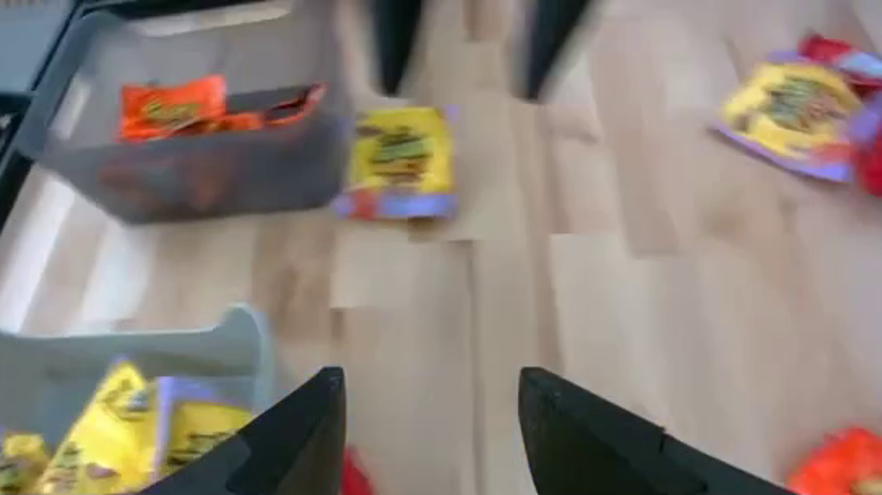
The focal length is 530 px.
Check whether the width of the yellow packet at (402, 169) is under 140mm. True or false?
True
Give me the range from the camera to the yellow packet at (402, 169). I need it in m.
0.340m
